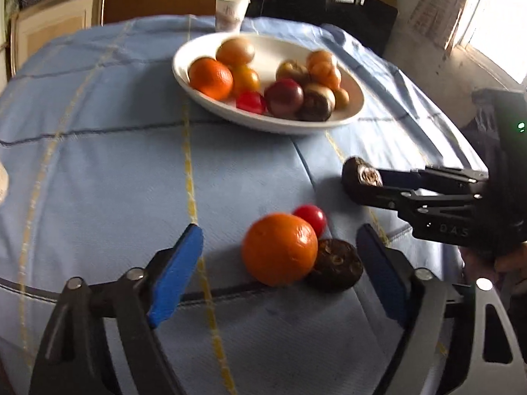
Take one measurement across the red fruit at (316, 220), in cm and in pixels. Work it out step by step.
Physical span: about 2.4 cm
Edges: (300, 206), (325, 228)
Span in the image = sqrt((325 - 300)^2 + (228 - 206)^2) = 33 px
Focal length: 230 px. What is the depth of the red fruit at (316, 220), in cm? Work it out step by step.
Distance from the camera = focal length * physical span / span in the image = 230 * 2.4 / 33 = 16.7 cm
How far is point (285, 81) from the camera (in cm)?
22.6
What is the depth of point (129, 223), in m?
0.14
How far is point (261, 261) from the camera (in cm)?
12.1
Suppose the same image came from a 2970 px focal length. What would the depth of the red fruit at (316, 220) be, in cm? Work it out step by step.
Distance from the camera = focal length * physical span / span in the image = 2970 * 2.4 / 33 = 216.0 cm
